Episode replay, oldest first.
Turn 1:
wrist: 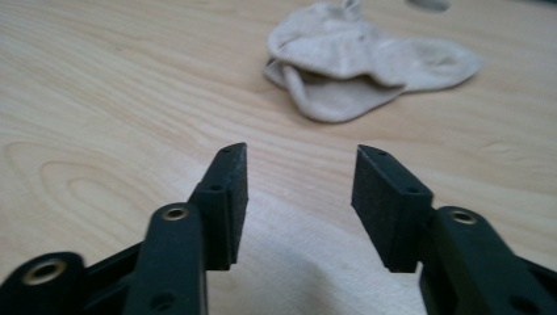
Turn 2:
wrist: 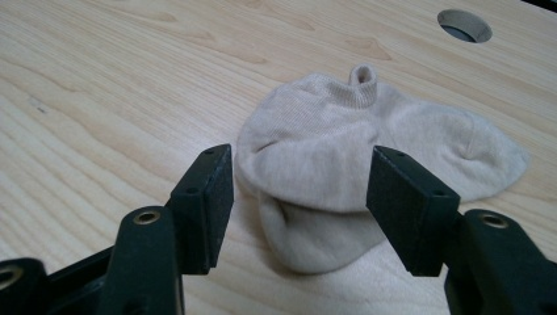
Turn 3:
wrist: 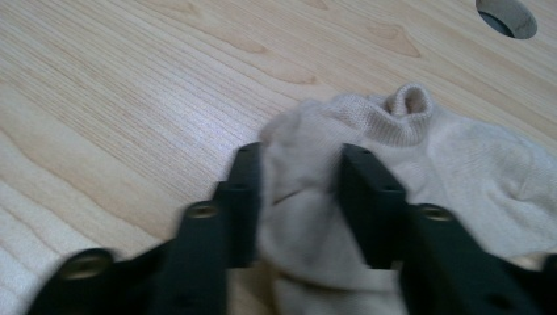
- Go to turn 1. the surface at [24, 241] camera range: 13 centimetres
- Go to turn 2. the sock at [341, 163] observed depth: 13 centimetres
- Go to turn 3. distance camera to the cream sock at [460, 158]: 14 centimetres
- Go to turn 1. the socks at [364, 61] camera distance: 19 centimetres
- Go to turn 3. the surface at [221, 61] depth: 16 centimetres
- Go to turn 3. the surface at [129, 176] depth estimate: 12 centimetres
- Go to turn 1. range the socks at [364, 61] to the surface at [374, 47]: 5 centimetres
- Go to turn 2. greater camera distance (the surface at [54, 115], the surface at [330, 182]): the surface at [54, 115]
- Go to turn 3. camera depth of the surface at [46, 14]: 15 centimetres
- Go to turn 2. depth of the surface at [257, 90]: 20 centimetres
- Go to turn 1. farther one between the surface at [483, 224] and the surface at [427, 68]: the surface at [427, 68]
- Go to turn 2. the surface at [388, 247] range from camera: 15 centimetres
